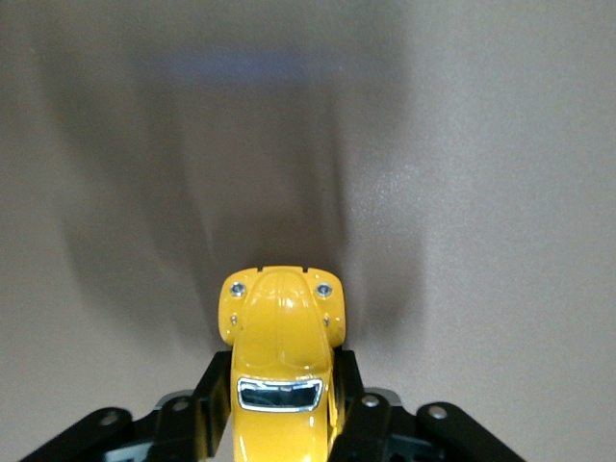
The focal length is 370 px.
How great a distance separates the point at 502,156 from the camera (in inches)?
5.12

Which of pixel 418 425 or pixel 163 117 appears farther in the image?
pixel 163 117

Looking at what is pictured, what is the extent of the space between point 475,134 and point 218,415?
133 mm

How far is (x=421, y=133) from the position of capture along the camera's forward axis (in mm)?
129

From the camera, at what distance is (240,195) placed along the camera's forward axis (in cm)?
13.9

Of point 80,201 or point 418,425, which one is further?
point 80,201

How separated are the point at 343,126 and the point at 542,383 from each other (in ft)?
0.45

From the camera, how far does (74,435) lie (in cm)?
9.9

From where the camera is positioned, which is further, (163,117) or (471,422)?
(163,117)

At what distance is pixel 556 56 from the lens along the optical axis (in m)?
0.12

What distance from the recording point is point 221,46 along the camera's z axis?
12.3 cm

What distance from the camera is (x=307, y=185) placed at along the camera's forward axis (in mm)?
137

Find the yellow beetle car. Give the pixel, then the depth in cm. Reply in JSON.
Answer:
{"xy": [280, 351], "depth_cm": 12.4}

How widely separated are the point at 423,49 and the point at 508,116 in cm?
3.7

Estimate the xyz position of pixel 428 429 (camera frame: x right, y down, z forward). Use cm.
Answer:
(3.3, 5.5, 10.2)

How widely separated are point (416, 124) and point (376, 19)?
3.6 cm

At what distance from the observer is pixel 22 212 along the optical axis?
14.3cm

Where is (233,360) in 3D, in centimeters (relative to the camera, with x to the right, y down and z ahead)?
(-2.6, 4.3, 12.6)
